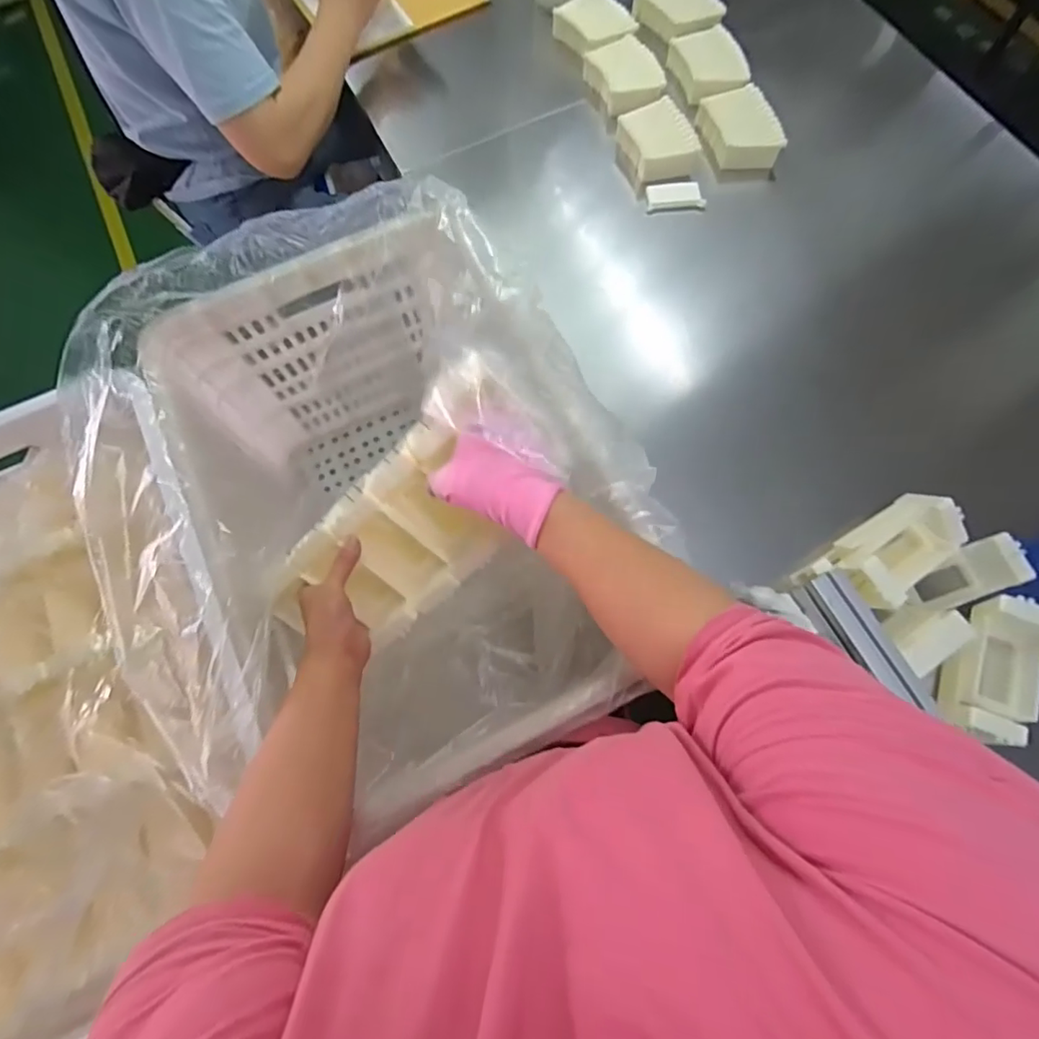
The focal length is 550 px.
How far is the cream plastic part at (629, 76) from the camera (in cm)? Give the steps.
Edges: (590, 87), (656, 57)
Actual span: about 10.4 cm
Span in the image = sqrt((656 - 590)^2 + (87 - 57)^2) = 72 px
Depth = focal length * actual span / span in the image = 550 * 10.4 / 72 = 79.4 cm
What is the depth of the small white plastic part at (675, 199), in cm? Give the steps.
Edges: (645, 203), (705, 200)
Actual span: about 8.3 cm
Span in the image = sqrt((705 - 645)^2 + (203 - 200)^2) = 60 px
Depth = focal length * actual span / span in the image = 550 * 8.3 / 60 = 76.1 cm
